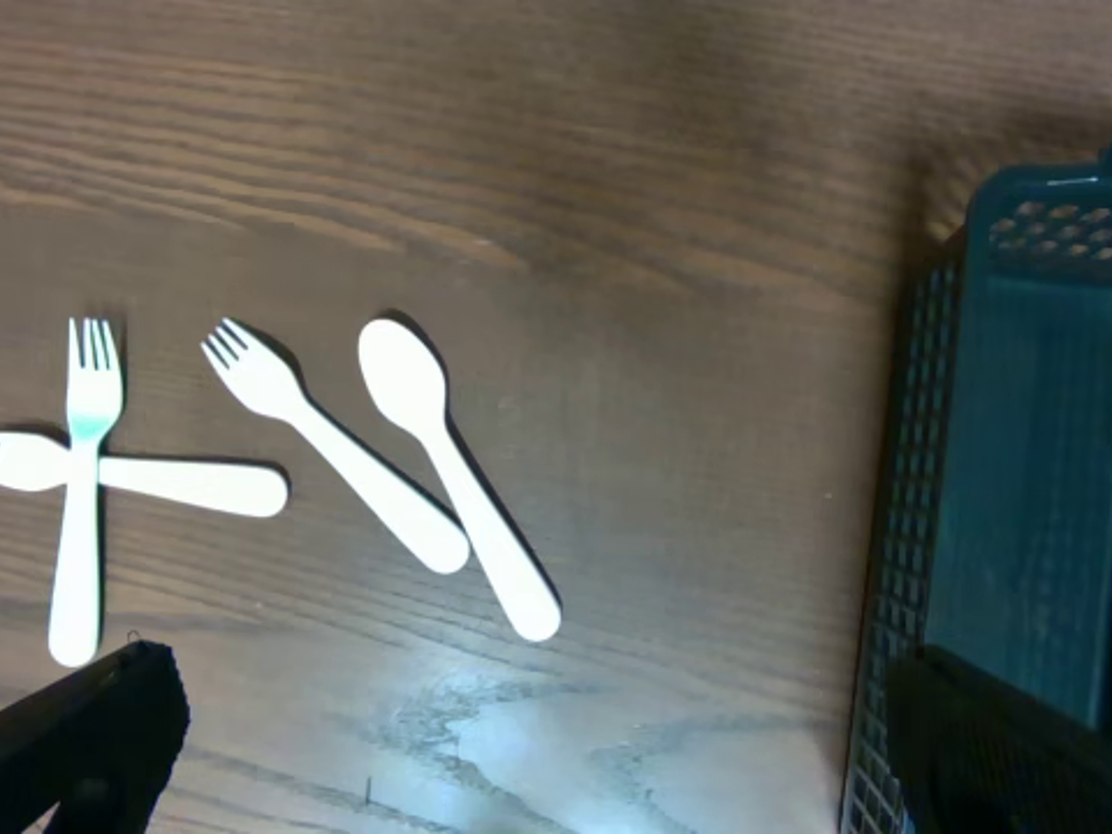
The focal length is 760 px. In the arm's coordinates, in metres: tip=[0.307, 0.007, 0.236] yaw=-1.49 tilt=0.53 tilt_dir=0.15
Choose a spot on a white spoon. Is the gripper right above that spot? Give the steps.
White spoon: at (401, 369)
Going straight down, the gripper lands at: (541, 533)
Gap right in the picture ≈ -0.064 m
Gap up in the picture ≈ 0.074 m
Picture right, in the arm's axes = (cos(yaw), sin(yaw)) = (cos(-1.49), sin(-1.49)) = (0.081, -0.997)
Picture up, in the arm's axes = (-sin(yaw), cos(yaw)) = (0.997, 0.081)
Move = gap right × picture right + gap up × picture up = -0.064 × (0.081, -0.997) + 0.074 × (0.997, 0.081) = (0.069, 0.070) m
New position = tip + move = (0.307, 0.007) + (0.069, 0.070) = (0.376, 0.077) m
Distance to move = √(0.069² + 0.070²) = 0.098 m
Lined up (within 0.02 m)? 0.098 ≥ 0.02, so no
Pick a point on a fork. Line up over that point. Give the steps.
Fork: at (262, 381)
Going straight down, the gripper lands at: (541, 533)
Gap right in the picture ≈ -0.130 m
Gap up in the picture ≈ 0.069 m
Picture right, in the arm's axes = (cos(yaw), sin(yaw)) = (cos(-1.49), sin(-1.49)) = (0.081, -0.997)
Picture up, in the arm's axes = (-sin(yaw), cos(yaw)) = (0.997, 0.081)
Move = gap right × picture right + gap up × picture up = -0.130 × (0.081, -0.997) + 0.069 × (0.997, 0.081) = (0.058, 0.135) m
New position = tip + move = (0.307, 0.007) + (0.058, 0.135) = (0.365, 0.142) m
Distance to move = √(0.058² + 0.135²) = 0.147 m
Already lined up (within 0.02 m)? 0.147 ≥ 0.02, so no
